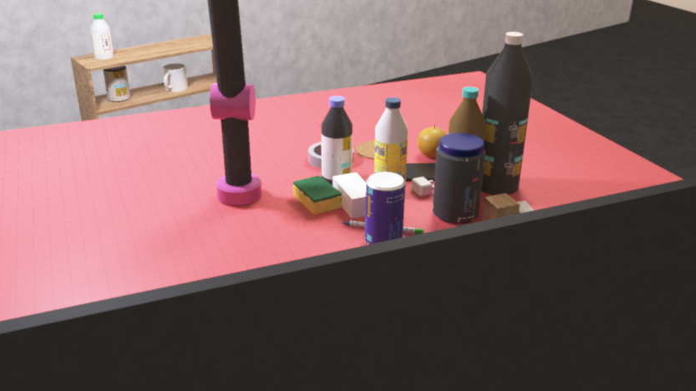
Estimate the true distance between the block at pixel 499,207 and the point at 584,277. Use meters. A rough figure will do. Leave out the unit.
0.4
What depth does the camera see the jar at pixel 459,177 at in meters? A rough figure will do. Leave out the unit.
1.2
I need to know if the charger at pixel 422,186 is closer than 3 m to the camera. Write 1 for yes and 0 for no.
1
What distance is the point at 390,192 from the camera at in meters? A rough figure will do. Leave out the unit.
1.2
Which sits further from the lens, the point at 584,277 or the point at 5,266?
point at 5,266
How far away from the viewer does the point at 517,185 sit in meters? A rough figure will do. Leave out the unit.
1.4
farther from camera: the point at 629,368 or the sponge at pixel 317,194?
sponge at pixel 317,194
